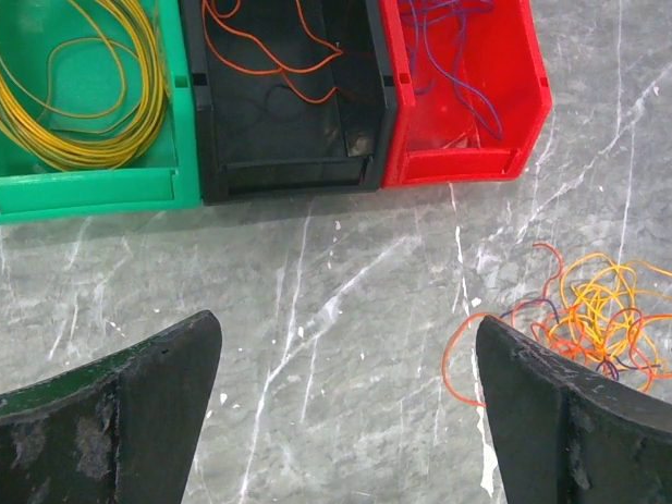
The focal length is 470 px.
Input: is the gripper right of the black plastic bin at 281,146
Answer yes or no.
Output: Yes
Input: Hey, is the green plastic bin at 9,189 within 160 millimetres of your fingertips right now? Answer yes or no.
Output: No
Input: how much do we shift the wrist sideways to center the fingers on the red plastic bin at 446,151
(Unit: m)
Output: 0.061 metres right
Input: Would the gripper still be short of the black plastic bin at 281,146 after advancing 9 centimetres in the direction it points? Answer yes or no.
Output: Yes
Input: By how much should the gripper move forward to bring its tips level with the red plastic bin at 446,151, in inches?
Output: Approx. 7.6 inches
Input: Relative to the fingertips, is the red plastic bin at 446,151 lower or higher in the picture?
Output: Higher
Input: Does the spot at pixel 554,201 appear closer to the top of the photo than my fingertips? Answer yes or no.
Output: Yes
